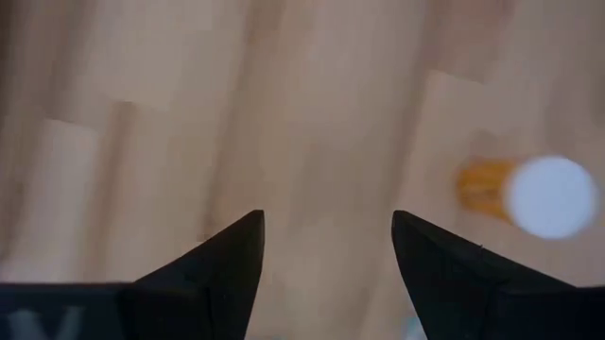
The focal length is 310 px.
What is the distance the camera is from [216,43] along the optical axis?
227 millimetres

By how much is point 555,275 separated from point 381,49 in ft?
0.749

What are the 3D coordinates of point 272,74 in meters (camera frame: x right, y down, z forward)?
(-0.024, -0.074, 0.230)

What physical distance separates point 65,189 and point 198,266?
229 mm

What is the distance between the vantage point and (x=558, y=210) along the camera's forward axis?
0.169 m

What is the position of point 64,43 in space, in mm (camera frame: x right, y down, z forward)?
(-177, -96, 224)

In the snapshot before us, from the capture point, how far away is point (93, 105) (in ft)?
0.745

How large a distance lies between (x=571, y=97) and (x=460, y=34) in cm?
10.2

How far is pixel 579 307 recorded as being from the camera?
43 millimetres

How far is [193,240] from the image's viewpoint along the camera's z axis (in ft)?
0.772

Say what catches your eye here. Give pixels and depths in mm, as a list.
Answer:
- capped orange bottle (529,193): 171 mm

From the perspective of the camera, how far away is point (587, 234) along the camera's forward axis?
243 millimetres

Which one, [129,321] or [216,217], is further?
[216,217]

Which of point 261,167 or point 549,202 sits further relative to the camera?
point 261,167

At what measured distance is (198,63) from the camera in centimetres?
22.8

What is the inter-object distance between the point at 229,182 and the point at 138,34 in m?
0.129

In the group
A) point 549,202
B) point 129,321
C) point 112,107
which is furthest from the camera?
point 112,107

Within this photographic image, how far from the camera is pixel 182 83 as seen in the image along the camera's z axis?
228 mm
